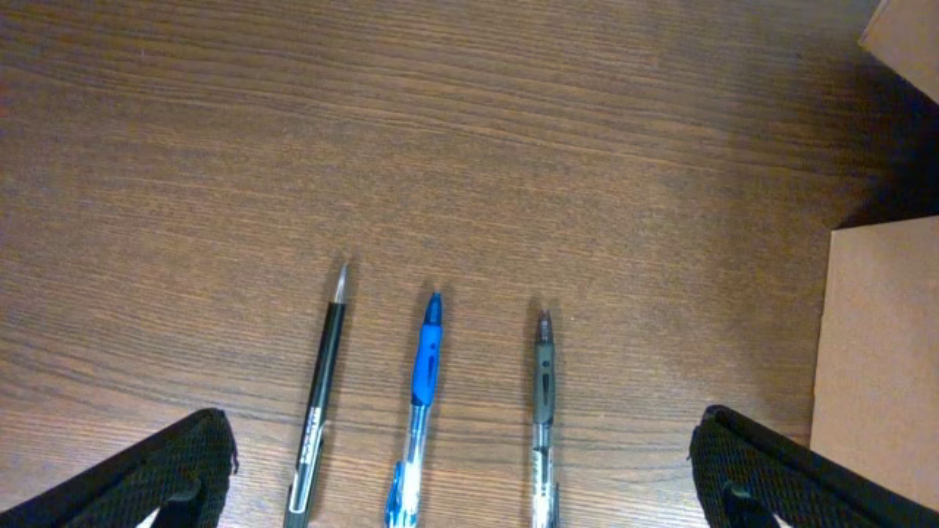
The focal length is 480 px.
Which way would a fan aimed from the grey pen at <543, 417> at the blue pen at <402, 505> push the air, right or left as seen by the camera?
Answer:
Left
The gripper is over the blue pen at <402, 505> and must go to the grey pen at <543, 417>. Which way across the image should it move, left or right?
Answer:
Right
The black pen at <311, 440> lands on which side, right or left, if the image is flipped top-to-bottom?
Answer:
Left
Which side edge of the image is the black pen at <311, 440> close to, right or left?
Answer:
Left
